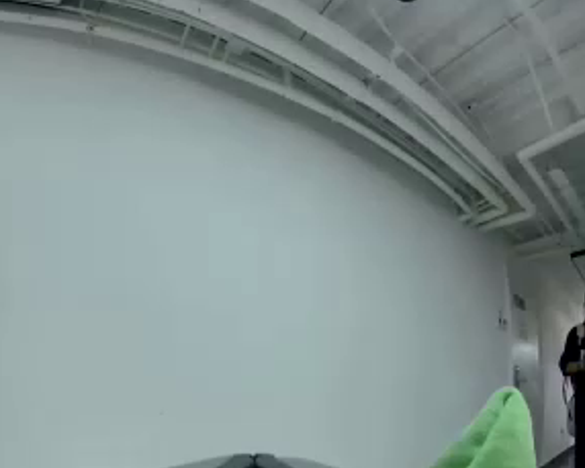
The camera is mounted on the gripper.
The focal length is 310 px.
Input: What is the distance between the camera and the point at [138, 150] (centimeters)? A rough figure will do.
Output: ~114 cm
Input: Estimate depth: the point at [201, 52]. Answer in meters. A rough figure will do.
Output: ~1.38 m
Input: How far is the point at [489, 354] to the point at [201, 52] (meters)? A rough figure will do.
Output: ~2.76 m
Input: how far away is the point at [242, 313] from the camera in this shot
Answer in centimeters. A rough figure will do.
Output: ~112 cm
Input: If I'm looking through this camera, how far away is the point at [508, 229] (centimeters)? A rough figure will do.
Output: ~298 cm
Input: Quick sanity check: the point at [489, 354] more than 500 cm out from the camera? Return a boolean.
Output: false
